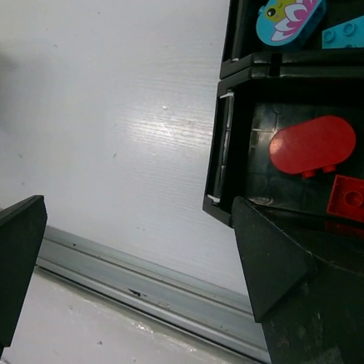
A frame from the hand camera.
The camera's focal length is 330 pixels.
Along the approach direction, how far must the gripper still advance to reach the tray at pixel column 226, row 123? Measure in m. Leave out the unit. 0.124
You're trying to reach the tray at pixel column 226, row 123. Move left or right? right
